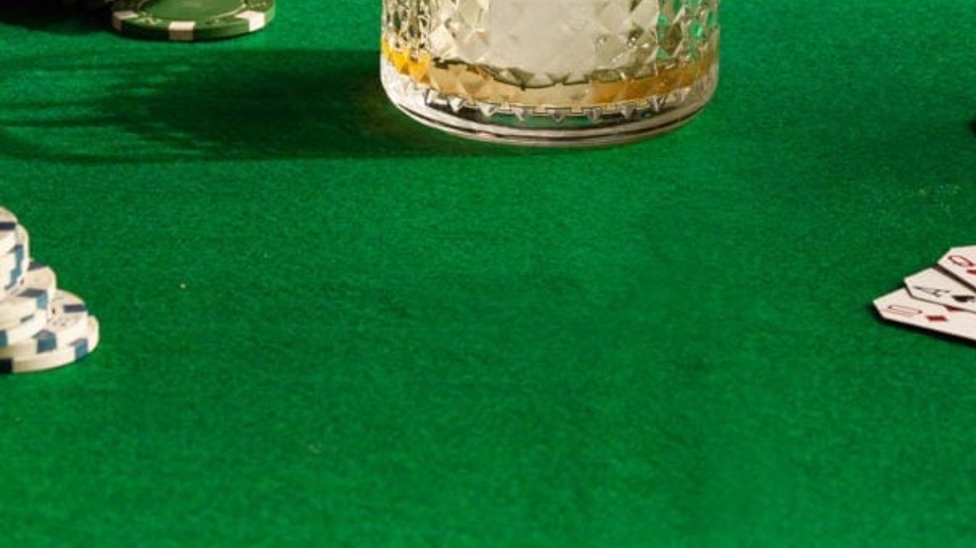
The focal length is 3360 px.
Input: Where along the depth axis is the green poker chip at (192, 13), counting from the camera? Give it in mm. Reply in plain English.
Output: The green poker chip at (192, 13) is at a depth of 807 mm.
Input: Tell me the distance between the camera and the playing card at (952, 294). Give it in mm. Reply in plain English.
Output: The range from the camera to the playing card at (952, 294) is 681 mm.
